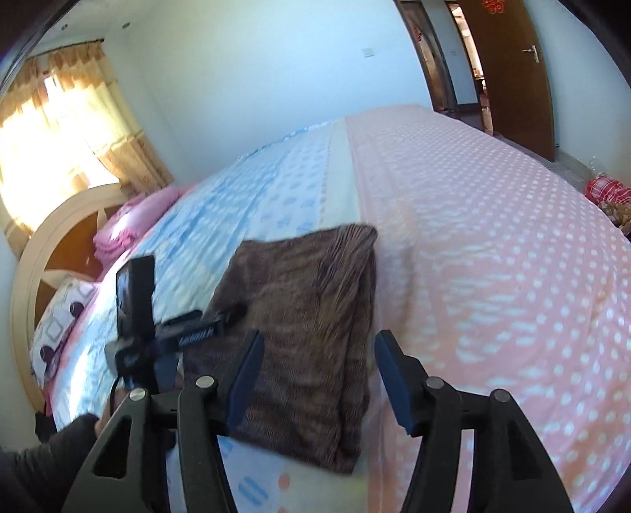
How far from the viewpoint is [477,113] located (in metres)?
2.62

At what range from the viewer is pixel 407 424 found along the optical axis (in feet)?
0.20

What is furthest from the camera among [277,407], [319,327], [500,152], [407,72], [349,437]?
[407,72]

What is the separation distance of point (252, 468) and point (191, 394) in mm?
148

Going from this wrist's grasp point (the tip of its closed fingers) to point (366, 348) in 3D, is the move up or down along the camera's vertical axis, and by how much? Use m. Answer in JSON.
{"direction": "down", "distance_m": 0.026}

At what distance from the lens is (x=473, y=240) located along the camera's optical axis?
226 mm

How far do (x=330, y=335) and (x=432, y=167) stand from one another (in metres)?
0.36

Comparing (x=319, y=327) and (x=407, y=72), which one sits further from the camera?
(x=407, y=72)

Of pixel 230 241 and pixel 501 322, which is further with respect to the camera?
pixel 230 241

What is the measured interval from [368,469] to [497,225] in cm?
27.8

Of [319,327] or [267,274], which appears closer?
[319,327]

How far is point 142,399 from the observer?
5.9cm

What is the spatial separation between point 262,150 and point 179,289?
1.09 metres

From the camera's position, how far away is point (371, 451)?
0.13 metres

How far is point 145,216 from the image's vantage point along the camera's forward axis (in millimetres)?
1073

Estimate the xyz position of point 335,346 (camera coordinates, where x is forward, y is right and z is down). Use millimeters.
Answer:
(197, 15, 63)

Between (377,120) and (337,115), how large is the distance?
1.30 m

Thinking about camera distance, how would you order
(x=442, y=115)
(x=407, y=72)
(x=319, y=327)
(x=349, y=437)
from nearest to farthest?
(x=349, y=437) → (x=319, y=327) → (x=442, y=115) → (x=407, y=72)

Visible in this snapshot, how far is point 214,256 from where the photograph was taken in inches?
17.59

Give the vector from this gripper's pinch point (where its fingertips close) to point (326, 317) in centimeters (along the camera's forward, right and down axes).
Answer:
(9.0, 0.7, 0.5)

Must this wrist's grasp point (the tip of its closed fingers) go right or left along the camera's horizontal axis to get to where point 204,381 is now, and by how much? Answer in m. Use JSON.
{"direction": "left", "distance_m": 0.041}

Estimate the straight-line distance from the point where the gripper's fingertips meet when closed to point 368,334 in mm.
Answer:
83

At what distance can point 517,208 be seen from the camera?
22.6cm

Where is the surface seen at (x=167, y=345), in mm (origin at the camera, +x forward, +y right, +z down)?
(179, -133, 65)

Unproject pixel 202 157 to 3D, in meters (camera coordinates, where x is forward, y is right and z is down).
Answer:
(2.133, -1.214, -1.197)

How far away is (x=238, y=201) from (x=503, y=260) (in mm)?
626

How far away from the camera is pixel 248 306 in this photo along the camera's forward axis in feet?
0.91
